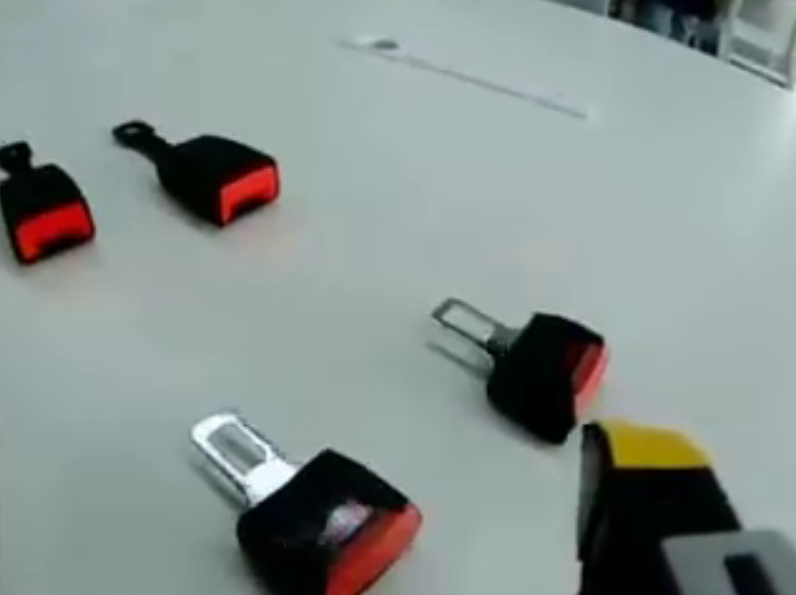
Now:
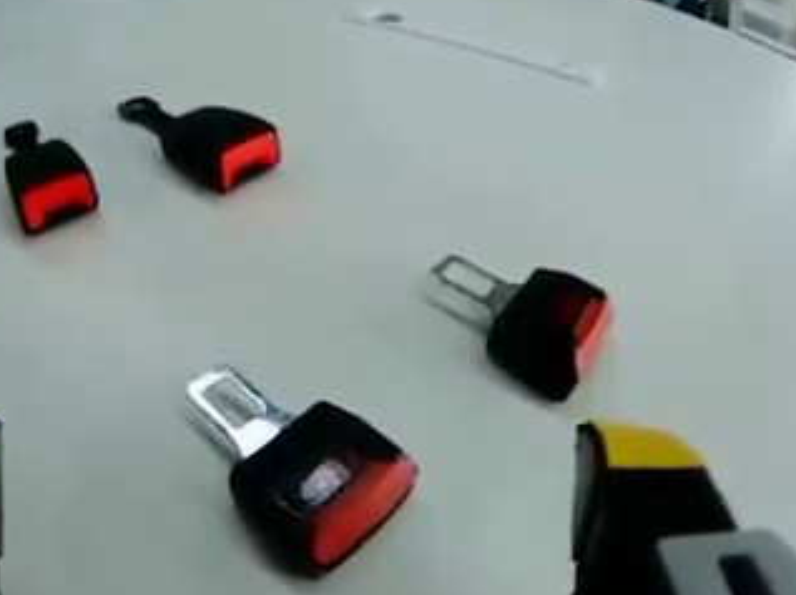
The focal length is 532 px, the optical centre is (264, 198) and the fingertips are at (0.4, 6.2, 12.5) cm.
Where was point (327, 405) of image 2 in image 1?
[332, 453]
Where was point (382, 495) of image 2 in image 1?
[388, 543]
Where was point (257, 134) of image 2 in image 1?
[256, 167]
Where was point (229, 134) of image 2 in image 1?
[228, 166]
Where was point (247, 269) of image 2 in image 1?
[247, 308]
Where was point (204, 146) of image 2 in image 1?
[202, 177]
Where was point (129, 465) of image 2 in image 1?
[132, 509]
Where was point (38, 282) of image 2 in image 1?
[33, 313]
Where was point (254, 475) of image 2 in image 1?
[261, 522]
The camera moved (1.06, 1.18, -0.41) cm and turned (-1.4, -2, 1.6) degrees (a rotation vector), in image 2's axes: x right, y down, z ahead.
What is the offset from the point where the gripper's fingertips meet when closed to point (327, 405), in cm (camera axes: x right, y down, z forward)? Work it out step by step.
In image 1: (332, 453)
Lens distortion: too large to triangulate
Depth by eye ~ 17.2 cm
Right of the camera ~ 2.2 cm
Down from the camera ~ 7.1 cm
Offset = (right, down, depth) - fingertips = (2.2, 7.1, 17.2) - (0.4, 6.2, 12.5) = (1.8, 0.9, 4.7) cm
Between the fingers? no
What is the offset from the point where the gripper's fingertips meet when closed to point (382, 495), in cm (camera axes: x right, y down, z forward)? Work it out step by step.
In image 1: (388, 543)
Lens distortion: too large to triangulate
Depth by eye ~ 14.3 cm
Right of the camera ~ 3.6 cm
Down from the camera ~ 9.2 cm
Offset = (right, down, depth) - fingertips = (3.6, 9.2, 14.3) - (0.4, 6.2, 12.5) = (3.2, 3.0, 1.8) cm
Between the fingers? no
